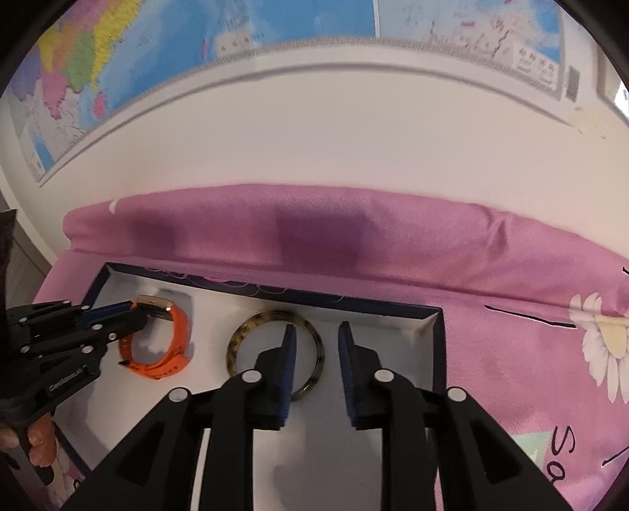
Tell me if point 288,390 is nearer to the camera than 20 centimeters. Reply YES or NO.
Answer:
YES.
Could you estimate how far point 341,237 is from the camera? Tell me briefly.
Answer:
Roughly 18.8 centimeters from the viewpoint.
Does point 501,386 appear closer to the camera than point 471,180 in this picture? Reply YES or NO.
Answer:
YES.
Looking at this photo, is point 240,386 farther from the camera than point 419,113? Reply YES or NO.
Answer:
NO.
What's the z-distance of point 359,98 from the camera? Tell me briefly.
Answer:
12.3 centimeters or so.
Please estimate how far point 359,98 lies from point 288,390. Tell me briefly.
Answer:
Around 16.4 centimeters.
